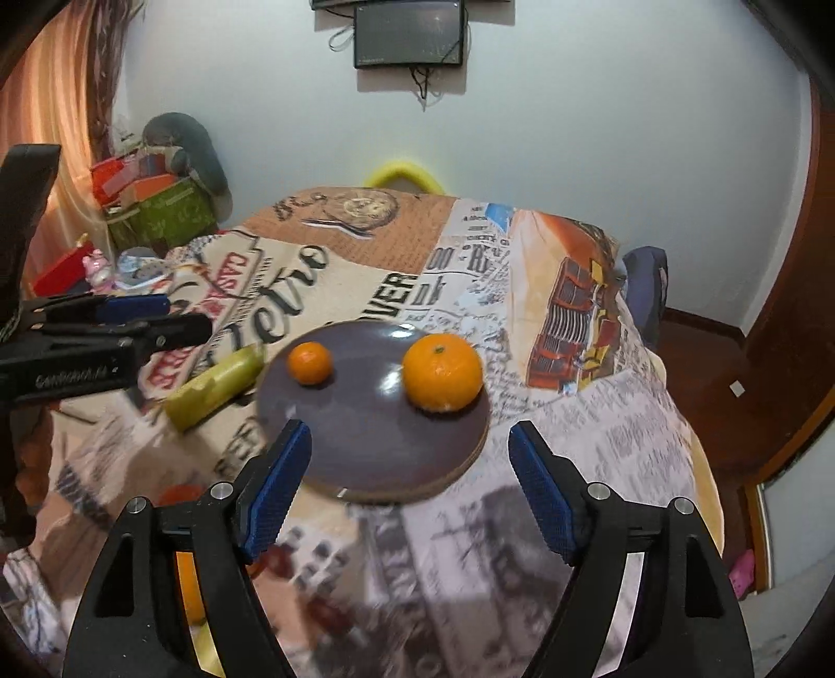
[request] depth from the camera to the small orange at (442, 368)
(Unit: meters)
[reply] About 0.243 m.
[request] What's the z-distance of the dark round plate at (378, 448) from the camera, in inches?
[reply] About 9.3 in.
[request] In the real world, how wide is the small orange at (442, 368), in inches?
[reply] About 2.5 in.
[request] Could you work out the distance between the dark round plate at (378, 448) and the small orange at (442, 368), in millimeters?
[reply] About 78 mm.
